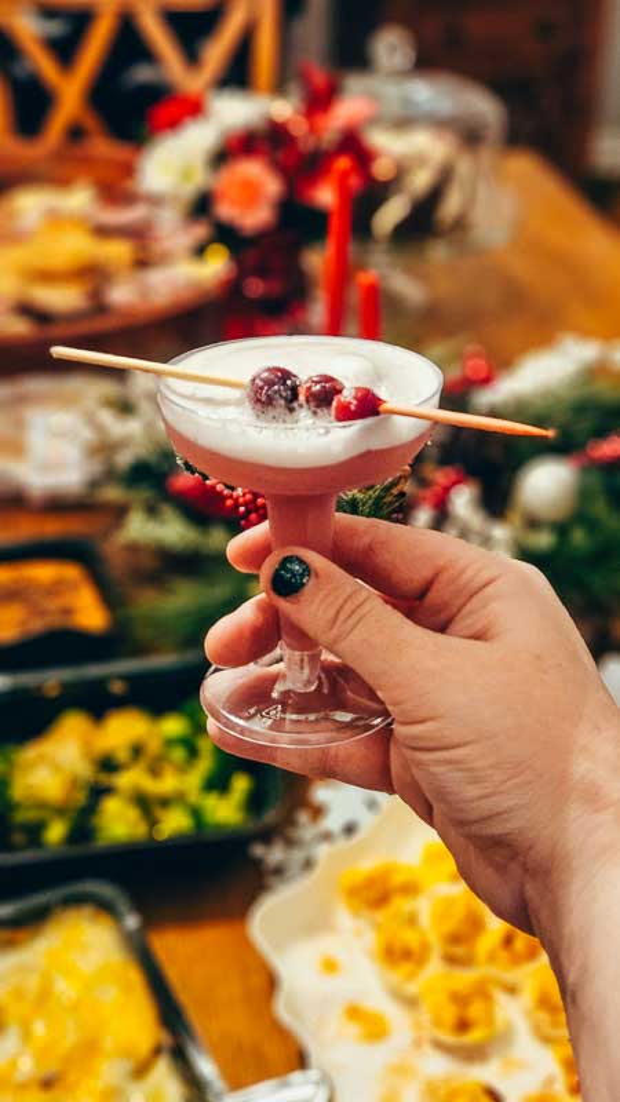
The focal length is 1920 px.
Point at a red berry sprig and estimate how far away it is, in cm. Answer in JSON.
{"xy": [218, 499], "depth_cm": 103.7}
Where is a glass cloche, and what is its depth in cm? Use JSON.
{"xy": [433, 149], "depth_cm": 182.2}
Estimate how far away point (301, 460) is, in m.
0.713
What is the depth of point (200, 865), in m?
1.069
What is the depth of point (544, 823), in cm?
78.6
